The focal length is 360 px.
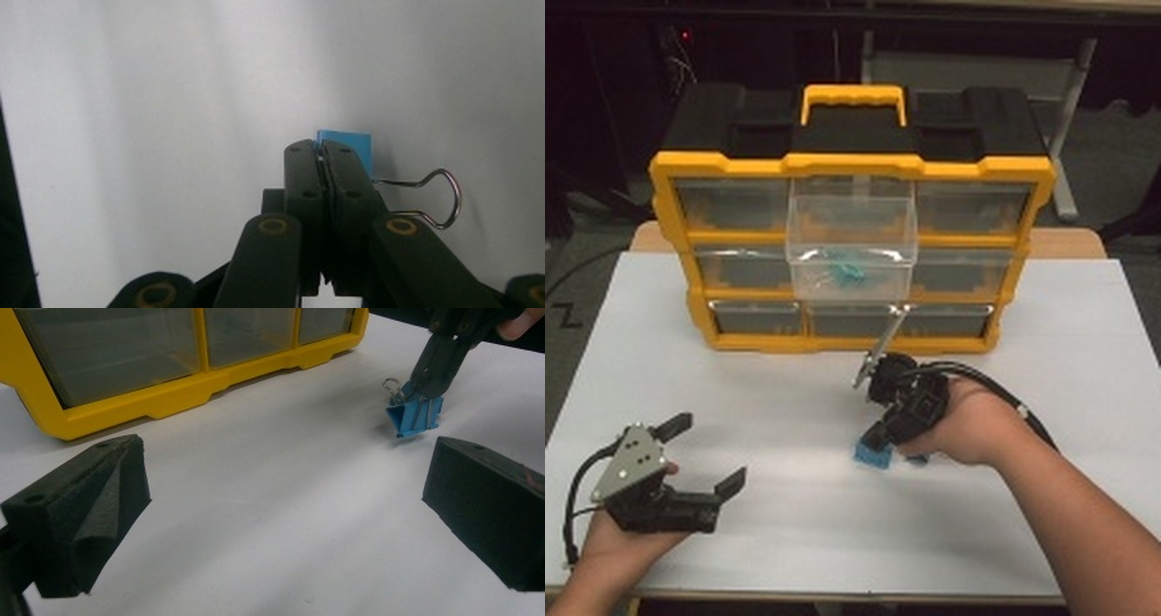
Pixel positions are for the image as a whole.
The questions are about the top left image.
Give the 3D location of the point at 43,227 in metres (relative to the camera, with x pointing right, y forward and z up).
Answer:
(-0.110, 0.175, -0.035)

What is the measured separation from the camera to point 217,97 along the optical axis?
0.16 metres

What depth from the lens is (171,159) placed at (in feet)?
0.53

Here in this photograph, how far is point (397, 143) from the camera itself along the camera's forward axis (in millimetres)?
139

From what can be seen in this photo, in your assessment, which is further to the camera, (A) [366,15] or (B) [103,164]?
(B) [103,164]

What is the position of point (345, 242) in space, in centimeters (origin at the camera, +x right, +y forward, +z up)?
(1.7, 8.1, -2.1)

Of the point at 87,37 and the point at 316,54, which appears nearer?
the point at 316,54

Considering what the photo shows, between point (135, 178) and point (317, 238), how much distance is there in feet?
0.36

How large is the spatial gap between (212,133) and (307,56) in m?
0.05

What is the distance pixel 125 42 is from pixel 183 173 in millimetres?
70

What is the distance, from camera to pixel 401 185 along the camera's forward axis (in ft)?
0.45

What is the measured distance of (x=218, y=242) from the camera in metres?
0.15

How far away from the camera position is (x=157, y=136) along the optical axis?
165 millimetres

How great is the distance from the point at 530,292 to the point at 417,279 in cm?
1.8

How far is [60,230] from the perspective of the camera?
172mm

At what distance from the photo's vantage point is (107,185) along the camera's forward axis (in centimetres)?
16.9

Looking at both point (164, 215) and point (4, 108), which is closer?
point (164, 215)
